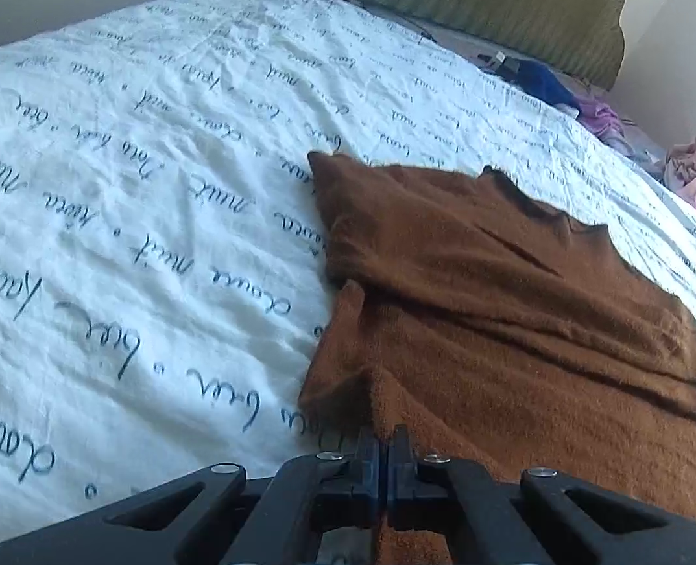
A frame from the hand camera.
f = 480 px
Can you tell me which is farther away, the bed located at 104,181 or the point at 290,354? Between the bed located at 104,181 and the point at 290,354, the greater distance from the camera belongs to the bed located at 104,181.
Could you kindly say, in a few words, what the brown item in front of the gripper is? A folded knit garment
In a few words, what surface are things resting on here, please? A bed with a printed sheet
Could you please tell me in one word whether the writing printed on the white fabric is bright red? No
